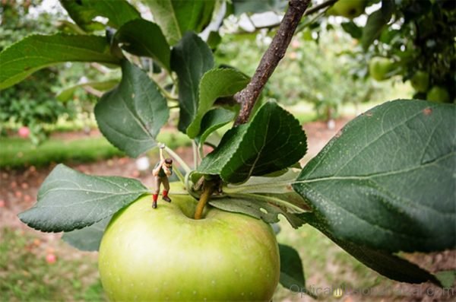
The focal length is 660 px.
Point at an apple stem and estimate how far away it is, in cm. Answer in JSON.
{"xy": [204, 198], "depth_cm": 27.0}
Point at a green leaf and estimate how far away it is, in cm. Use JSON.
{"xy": [387, 179], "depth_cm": 22.2}
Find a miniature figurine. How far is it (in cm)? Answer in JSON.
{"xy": [162, 177], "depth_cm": 26.0}
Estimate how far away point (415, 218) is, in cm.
21.3
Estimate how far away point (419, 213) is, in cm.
21.2
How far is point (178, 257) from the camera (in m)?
0.242
